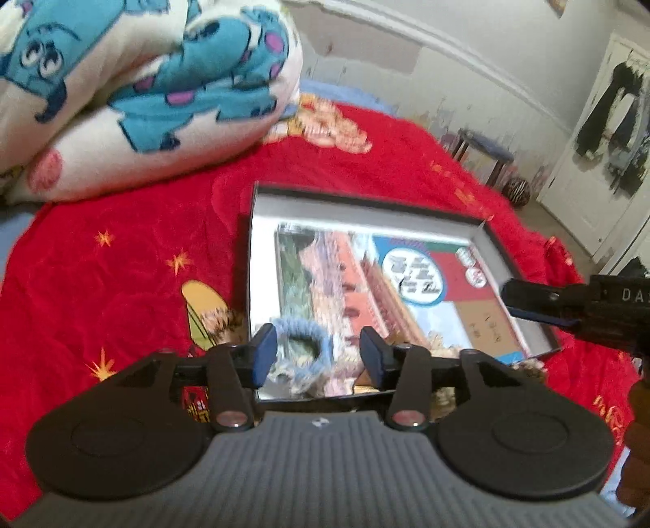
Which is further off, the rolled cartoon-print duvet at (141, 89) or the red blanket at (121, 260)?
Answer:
The rolled cartoon-print duvet.
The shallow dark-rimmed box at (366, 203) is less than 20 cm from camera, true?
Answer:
Nope.
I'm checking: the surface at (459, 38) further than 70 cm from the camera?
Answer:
Yep.
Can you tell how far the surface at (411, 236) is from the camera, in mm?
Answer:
363 mm.
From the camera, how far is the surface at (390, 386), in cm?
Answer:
9.3 cm.
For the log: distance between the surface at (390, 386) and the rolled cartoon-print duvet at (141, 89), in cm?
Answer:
38.5 cm.
